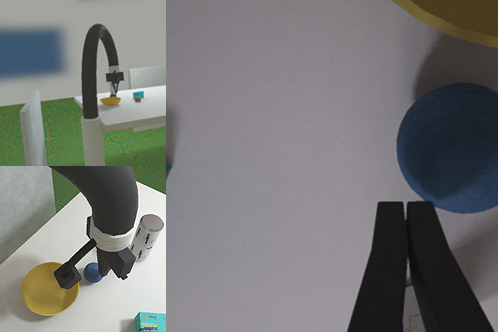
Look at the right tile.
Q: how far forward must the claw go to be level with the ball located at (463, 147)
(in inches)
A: 0.4 inches
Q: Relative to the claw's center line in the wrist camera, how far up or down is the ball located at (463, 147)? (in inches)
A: 0.8 inches up
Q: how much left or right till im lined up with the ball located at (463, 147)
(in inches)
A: 0.7 inches right
